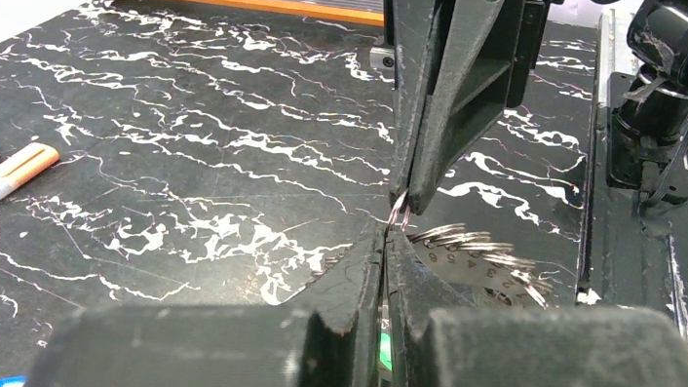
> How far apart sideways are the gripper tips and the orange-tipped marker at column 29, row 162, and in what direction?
0.31 m to the left
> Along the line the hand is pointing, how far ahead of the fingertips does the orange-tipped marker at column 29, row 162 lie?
Around 0.16 m
